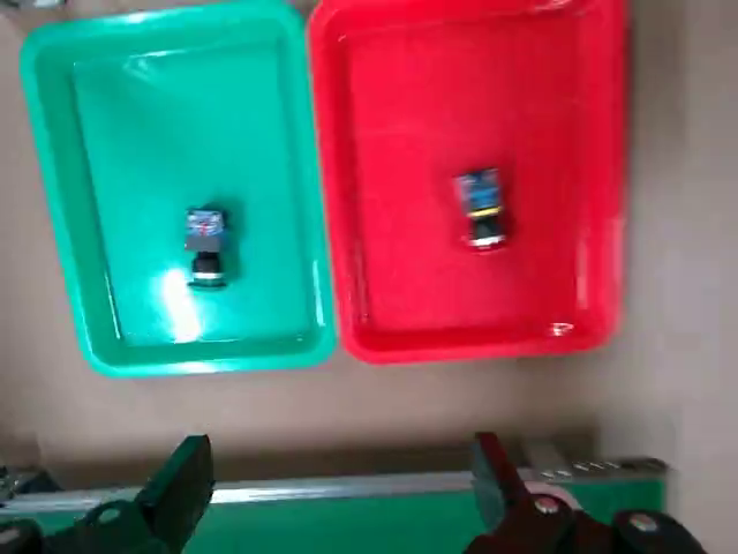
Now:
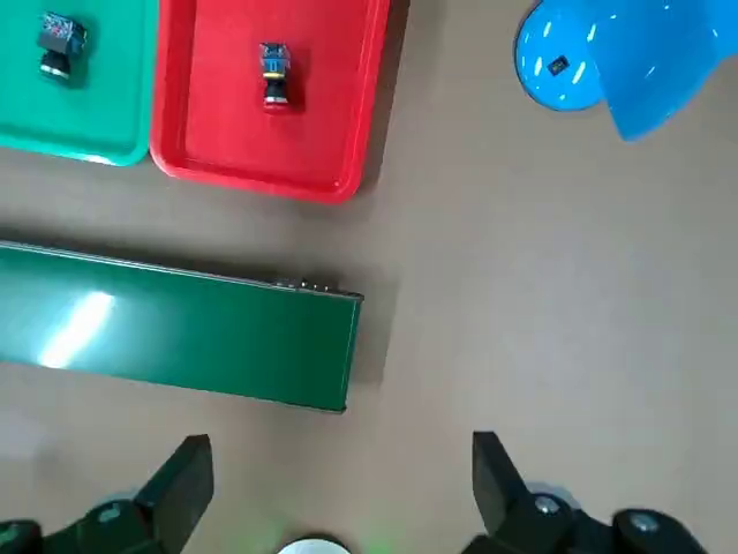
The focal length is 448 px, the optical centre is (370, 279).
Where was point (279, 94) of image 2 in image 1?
[496, 232]
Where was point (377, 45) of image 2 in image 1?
[618, 135]
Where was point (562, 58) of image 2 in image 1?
out of view
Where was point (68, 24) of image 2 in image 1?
[216, 217]
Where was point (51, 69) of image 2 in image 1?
[204, 275]
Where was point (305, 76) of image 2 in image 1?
[510, 195]
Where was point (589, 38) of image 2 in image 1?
out of view
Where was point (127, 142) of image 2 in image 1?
[301, 331]
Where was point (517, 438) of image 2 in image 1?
out of view
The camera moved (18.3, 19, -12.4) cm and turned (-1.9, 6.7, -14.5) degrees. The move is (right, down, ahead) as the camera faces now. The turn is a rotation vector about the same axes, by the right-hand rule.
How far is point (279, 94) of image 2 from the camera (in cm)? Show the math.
Match in image 1: (496, 232)
Lens distortion: small
With the camera's turn undone = (496, 232) rotated by (1.9, -6.7, 14.5) degrees = (451, 244)
Shift in x = 451 - 279 = 172 px
Pixels from centre = 451 - 370 = 81 px
Depth = (focal length * move right - pixels from centre * move ahead) / shift = (448 * 18.3 - 81 * (-12.4)) / 172 = (8198.4 - (-1004.4)) / 172 = 9202.8 / 172 = 53.5 cm
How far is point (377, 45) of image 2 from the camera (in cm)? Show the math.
Match in image 1: (618, 135)
Lens distortion: small
With the camera's turn undone = (618, 135) rotated by (1.9, -6.7, 14.5) degrees = (584, 185)
Shift in x = 584 - 377 = 207 px
Pixels from centre = 584 - 370 = 214 px
Depth = (focal length * move right - pixels from centre * move ahead) / shift = (448 * 18.3 - 214 * (-12.4)) / 207 = (8198.4 - (-2653.6)) / 207 = 10852 / 207 = 52.4 cm
